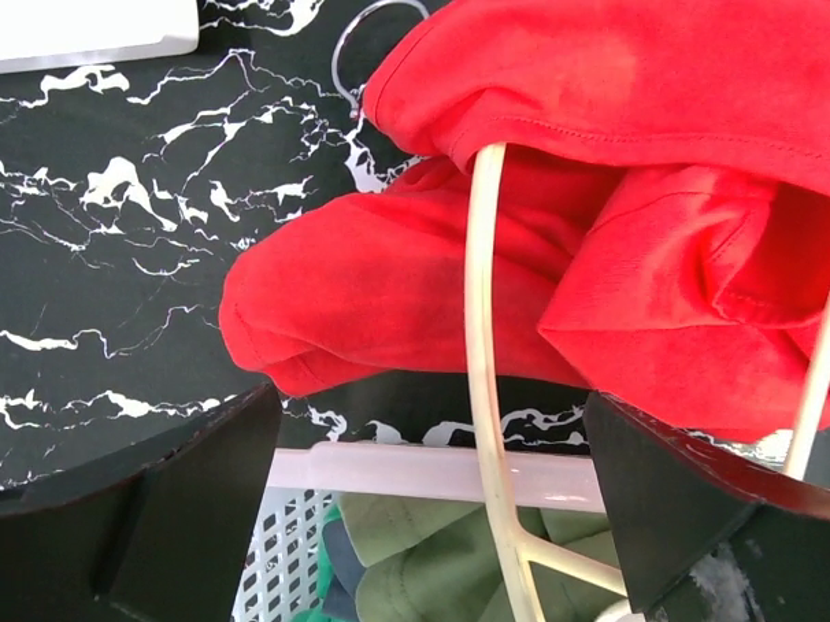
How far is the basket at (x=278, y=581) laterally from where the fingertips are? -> 2.8 inches left.
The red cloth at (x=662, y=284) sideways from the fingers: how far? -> 2.8 inches right.
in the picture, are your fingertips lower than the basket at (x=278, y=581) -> No.
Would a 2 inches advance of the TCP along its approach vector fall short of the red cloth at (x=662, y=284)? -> No.
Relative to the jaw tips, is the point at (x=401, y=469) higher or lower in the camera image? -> Lower.
